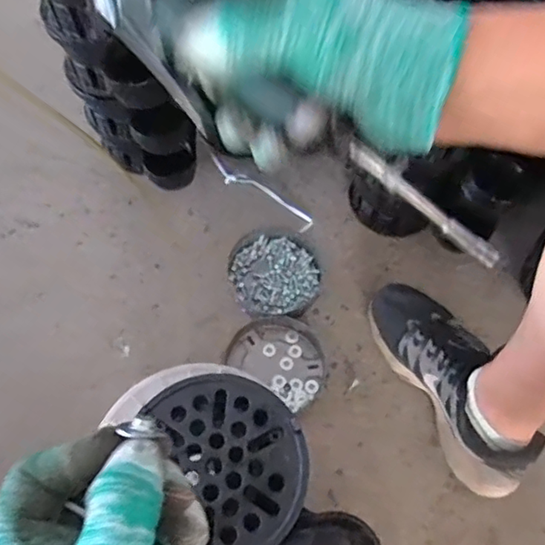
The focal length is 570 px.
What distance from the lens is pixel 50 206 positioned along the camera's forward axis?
2.776 feet

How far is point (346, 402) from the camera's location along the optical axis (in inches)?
29.28

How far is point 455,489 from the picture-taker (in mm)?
707

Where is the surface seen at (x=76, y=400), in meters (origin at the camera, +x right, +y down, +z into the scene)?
(-0.254, 0.166, 0.735)

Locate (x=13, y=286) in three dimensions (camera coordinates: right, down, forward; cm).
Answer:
(-36.4, 1.9, 79.7)

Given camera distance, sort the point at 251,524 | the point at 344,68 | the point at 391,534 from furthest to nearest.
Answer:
the point at 391,534 > the point at 251,524 > the point at 344,68

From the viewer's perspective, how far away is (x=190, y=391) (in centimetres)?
43.6

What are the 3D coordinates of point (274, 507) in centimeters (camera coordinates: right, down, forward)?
(0.1, 16.8, 40.4)

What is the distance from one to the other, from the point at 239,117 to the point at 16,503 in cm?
20.4

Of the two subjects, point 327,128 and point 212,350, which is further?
point 212,350

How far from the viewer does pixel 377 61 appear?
0.268 m

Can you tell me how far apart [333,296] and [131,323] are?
0.285 meters

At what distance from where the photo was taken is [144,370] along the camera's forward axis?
748mm

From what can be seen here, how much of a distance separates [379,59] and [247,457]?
28.9cm

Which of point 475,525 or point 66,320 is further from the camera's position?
point 66,320

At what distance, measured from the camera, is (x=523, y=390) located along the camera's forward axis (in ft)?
1.867

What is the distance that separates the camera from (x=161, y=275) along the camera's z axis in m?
0.819

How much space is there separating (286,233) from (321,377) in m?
0.218

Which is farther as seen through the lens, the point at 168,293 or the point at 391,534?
the point at 168,293

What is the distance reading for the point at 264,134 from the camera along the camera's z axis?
29.0 centimetres

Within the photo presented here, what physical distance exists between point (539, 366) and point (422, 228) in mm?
326

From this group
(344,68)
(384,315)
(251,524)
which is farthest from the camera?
(384,315)

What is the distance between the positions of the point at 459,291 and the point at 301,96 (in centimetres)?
60.5
